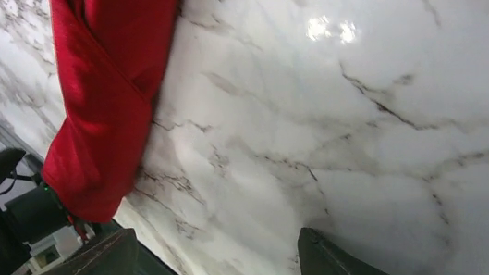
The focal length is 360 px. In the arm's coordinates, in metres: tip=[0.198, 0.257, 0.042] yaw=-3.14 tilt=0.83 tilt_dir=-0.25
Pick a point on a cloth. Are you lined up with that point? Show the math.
Cloth: pixel (113, 11)
Spot straight below the gripper: (261, 206)
Offset right in the image ≈ -0.049 m
Offset up in the image ≈ 0.078 m
Image right, in the arm's axes = (cos(yaw), sin(yaw)) = (cos(-3.14), sin(-3.14)) = (-1.000, -0.002)
Image up, in the arm's axes = (-sin(yaw), cos(yaw)) = (0.002, -1.000)
Move = offset right * image right + offset up * image up = -0.049 * (-1.000, -0.002) + 0.078 * (0.002, -1.000) = (0.049, -0.078) m
New position = tip + move = (0.198, 0.257) + (0.049, -0.078) = (0.247, 0.179) m
Distance to move = sqrt(0.049^2 + (-0.078)^2) = 0.092 m
Lined up (within 0.02 m)? 0.092 >= 0.02, so no
